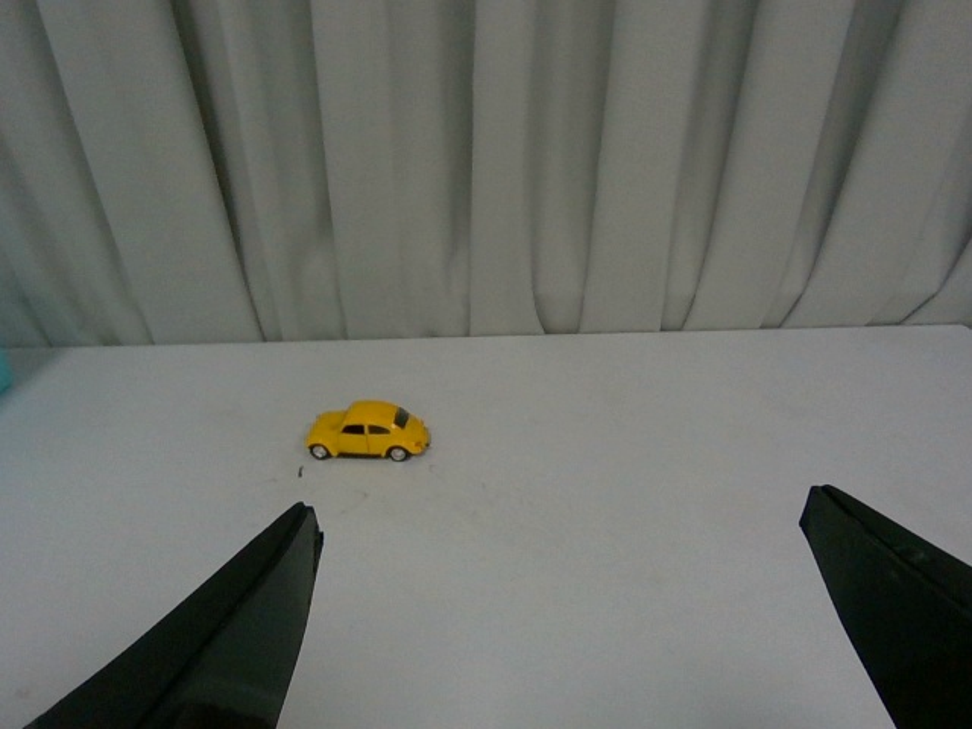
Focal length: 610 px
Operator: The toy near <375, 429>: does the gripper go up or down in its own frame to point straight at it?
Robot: down
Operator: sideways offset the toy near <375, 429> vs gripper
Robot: left: 10 cm
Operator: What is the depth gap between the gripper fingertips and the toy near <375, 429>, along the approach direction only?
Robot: 32 cm
